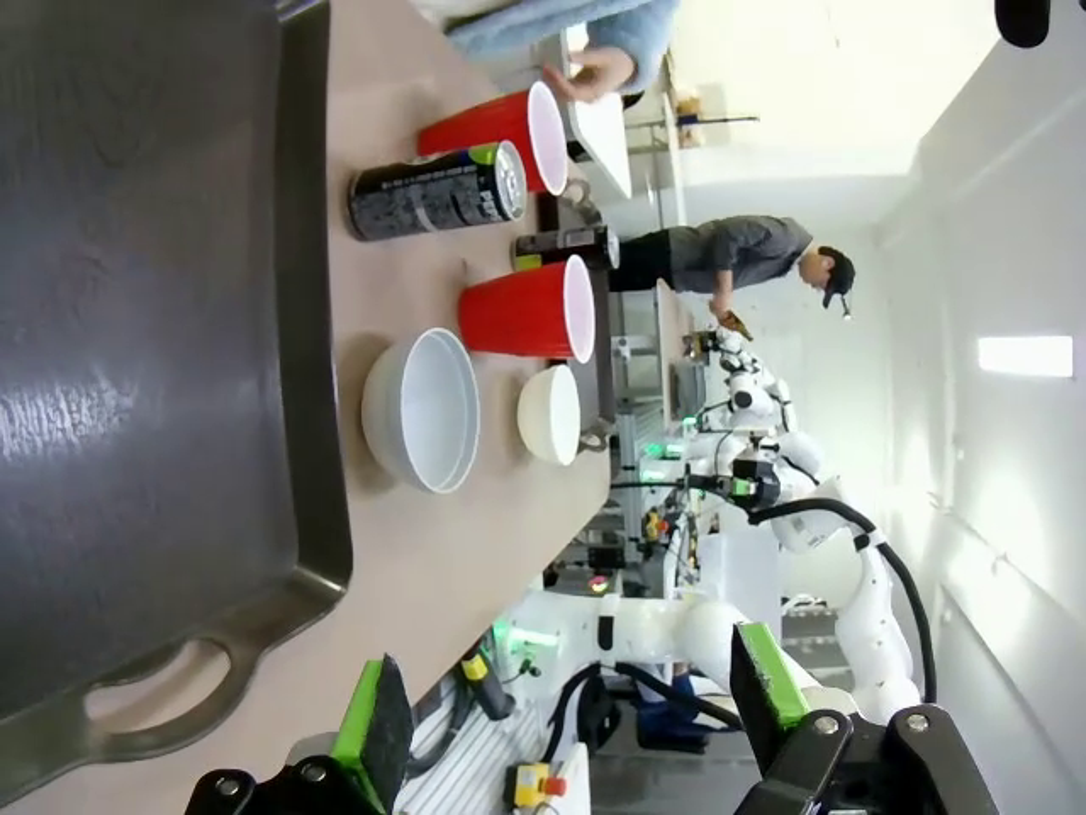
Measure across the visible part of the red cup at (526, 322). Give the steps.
Physical span ~ 7.0 cm
Edge pixels: (526, 270), (526, 355)
Span in pixels = 355 - 270 = 85 px
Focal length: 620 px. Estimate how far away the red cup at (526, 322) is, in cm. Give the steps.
Depth = focal length * physical span / span in pixels = 620 * 7.0 / 85 = 51.1 cm
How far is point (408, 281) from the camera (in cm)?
44.2
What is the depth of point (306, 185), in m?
0.302
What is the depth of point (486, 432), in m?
0.565
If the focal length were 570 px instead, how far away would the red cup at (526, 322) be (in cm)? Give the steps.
Depth = focal length * physical span / span in pixels = 570 * 7.0 / 85 = 46.9 cm
